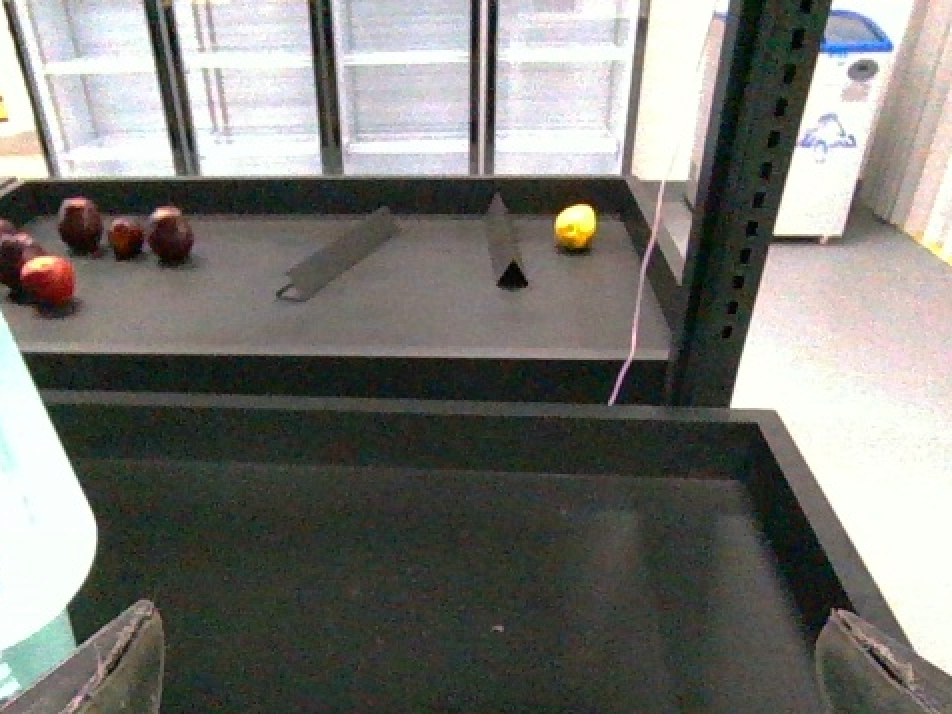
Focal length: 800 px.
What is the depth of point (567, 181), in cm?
145.2
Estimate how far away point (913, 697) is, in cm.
8.2
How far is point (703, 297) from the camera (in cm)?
75.3
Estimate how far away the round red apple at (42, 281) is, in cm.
111.1
